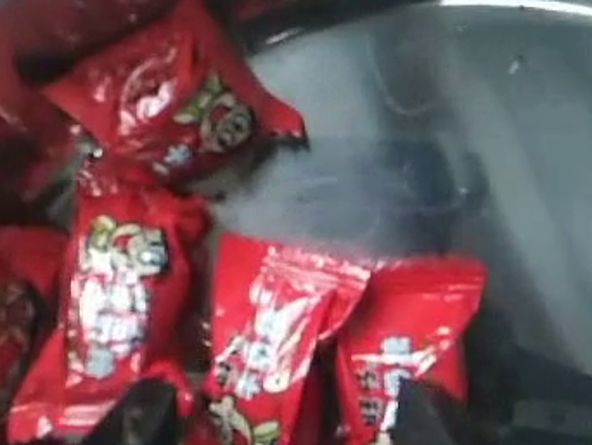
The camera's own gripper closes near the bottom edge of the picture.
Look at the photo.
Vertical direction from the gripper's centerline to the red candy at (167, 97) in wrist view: up
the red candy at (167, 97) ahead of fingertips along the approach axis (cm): 3.0
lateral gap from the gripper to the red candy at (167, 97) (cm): 1.9 to the left
